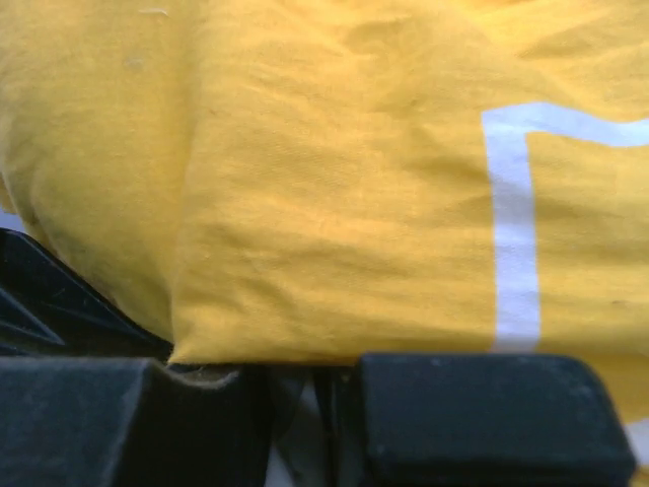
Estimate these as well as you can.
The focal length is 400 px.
Distance between the spot at 64,376 and the spot at 63,455 please
Use cm. Answer: 0.7
The spot at 451,227: more than 5.5cm from the lens or not? Answer: Yes
Camera-to-spot at 63,455 range? Use cm. Answer: 3.4
what depth is the spot at 64,376 at
Use cm. Answer: 3.7
